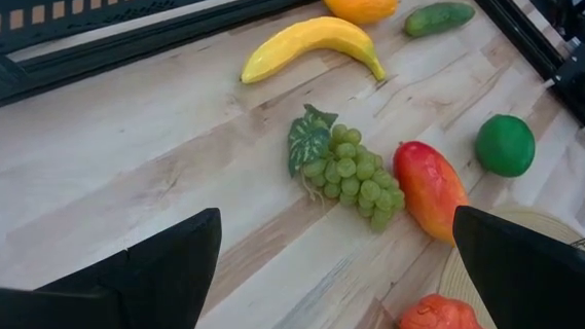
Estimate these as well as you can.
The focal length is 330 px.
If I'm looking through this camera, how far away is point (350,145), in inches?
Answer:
12.5 in
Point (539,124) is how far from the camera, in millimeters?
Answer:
535 mm
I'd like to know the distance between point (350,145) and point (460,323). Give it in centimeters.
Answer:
18.0 cm
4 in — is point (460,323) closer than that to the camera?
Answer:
Nope
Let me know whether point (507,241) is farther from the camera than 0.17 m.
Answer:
Nope
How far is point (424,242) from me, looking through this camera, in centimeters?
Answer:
36.0 cm
